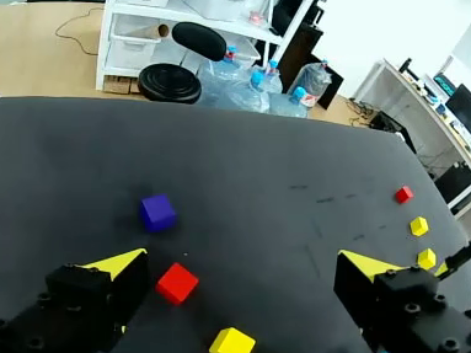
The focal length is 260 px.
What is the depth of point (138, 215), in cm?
27.9
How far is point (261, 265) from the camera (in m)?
0.302
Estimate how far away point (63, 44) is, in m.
1.532
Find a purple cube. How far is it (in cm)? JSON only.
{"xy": [158, 210], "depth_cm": 26.5}
